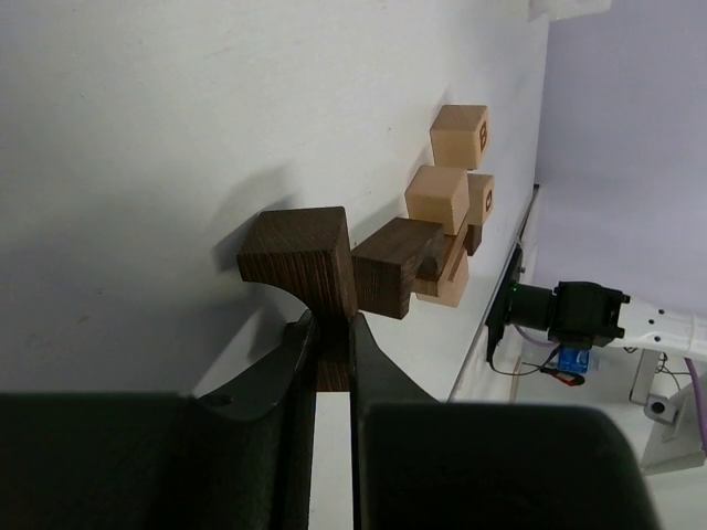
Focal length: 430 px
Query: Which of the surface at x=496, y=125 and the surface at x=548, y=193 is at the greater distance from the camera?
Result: I think the surface at x=548, y=193.
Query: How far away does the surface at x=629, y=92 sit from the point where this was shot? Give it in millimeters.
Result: It's 658 mm away.
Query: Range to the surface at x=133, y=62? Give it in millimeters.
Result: The surface at x=133, y=62 sits about 100 mm away.
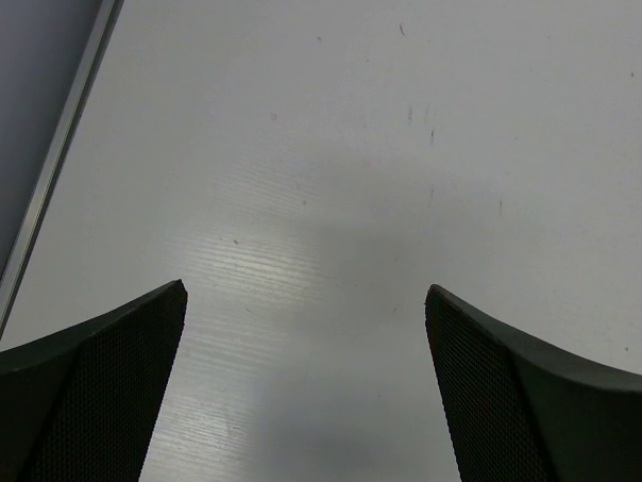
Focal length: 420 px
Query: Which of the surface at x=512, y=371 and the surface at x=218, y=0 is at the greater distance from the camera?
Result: I think the surface at x=218, y=0.
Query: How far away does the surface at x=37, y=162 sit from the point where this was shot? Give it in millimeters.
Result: It's 344 mm away.
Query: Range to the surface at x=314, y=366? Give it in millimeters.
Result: The surface at x=314, y=366 sits about 327 mm away.
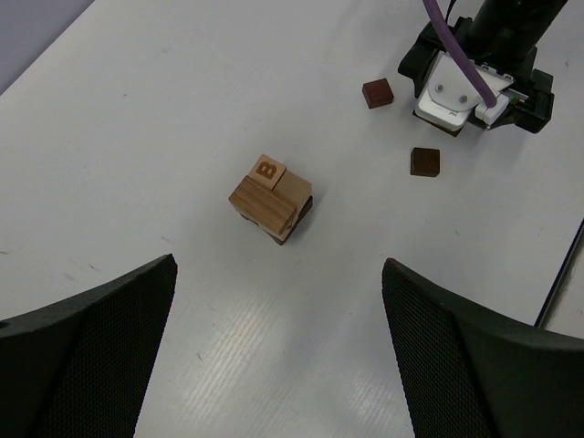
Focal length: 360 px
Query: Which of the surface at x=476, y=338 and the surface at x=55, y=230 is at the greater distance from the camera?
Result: I think the surface at x=55, y=230.
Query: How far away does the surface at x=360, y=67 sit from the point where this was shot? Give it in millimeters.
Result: It's 459 mm away.
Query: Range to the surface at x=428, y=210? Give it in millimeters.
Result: The surface at x=428, y=210 sits about 403 mm away.
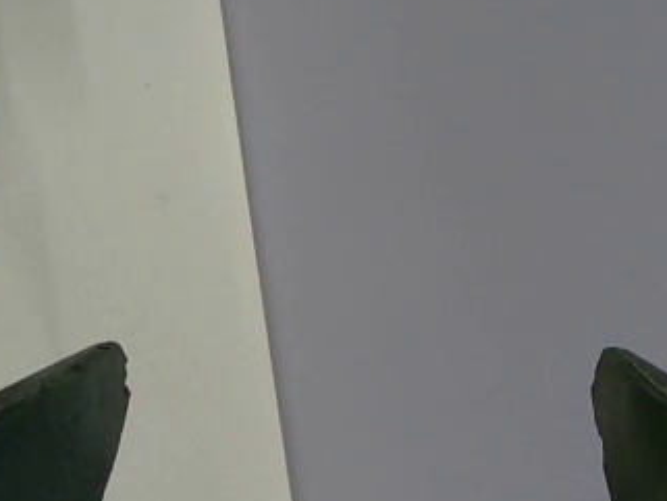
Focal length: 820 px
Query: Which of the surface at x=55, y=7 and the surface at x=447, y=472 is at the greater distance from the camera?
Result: I think the surface at x=447, y=472.
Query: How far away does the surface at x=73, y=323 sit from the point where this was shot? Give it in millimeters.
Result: It's 470 mm away.
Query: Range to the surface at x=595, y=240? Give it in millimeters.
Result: The surface at x=595, y=240 sits about 628 mm away.
